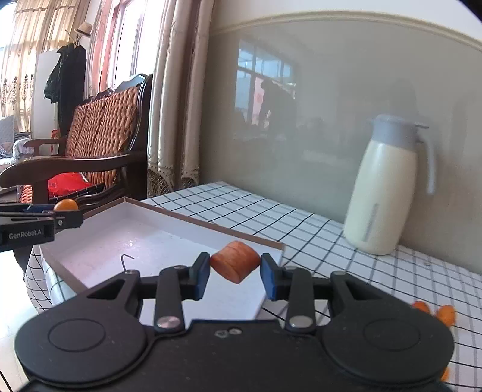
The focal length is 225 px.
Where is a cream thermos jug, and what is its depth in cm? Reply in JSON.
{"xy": [383, 193], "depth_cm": 34.9}
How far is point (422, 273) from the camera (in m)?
0.317
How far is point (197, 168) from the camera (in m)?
0.767
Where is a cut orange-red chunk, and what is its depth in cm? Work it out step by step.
Position in the image: (235, 265)
Edges: (220, 274), (250, 247)
Size in pixels = √((250 − 220)² + (274 − 247)²) = 40 px
Real size ≈ 2.4 cm
Distance = focal length × real size ÷ size in pixels = 225 × 2.4 ÷ 40 = 13.5 cm
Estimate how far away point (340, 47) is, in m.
0.419
